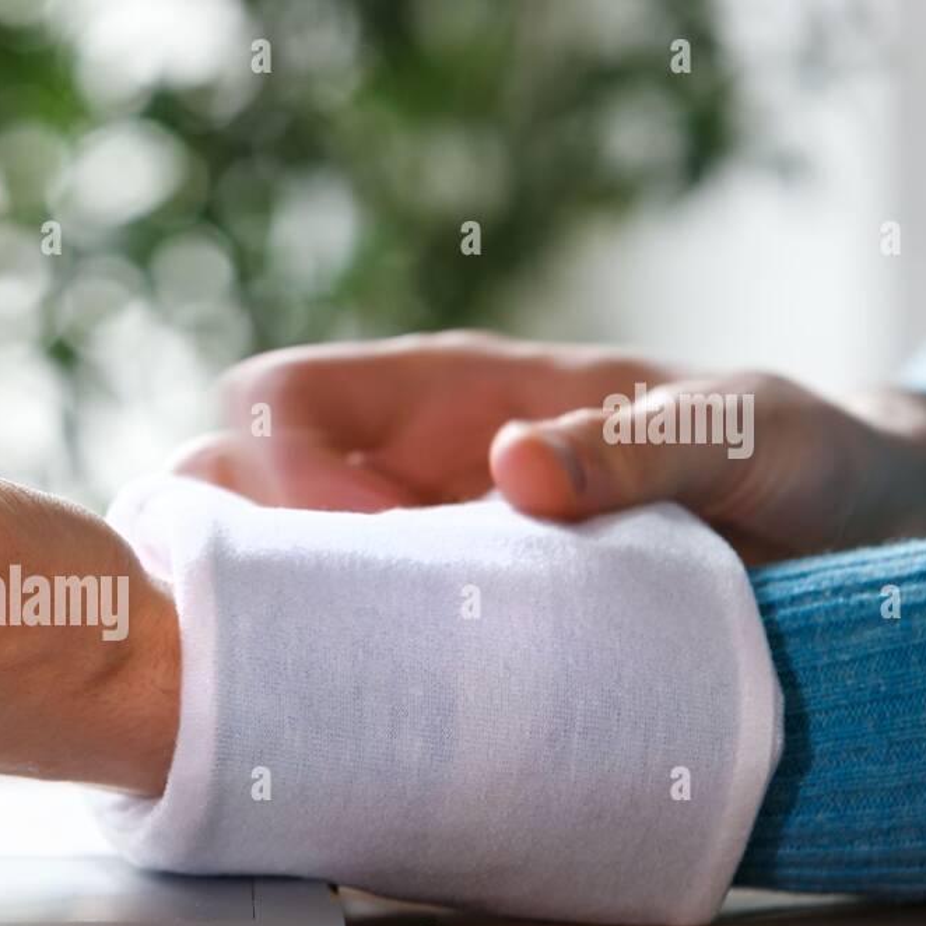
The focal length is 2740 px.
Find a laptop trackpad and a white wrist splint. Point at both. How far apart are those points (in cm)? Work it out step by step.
Laptop trackpad: pixel (32, 891), depth ≈ 48.4 cm
White wrist splint: pixel (459, 702), depth ≈ 46.4 cm
Offset across the image ≈ 8.0 cm
Depth offset = 48.4 − 46.4 = 2.0 cm
Total distance = √(offset across the image² + depth offset²) = √(8.0² + 2.0²) = 8.2 cm
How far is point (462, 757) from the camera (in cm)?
46.4
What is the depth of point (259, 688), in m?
0.458
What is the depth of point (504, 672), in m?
0.465
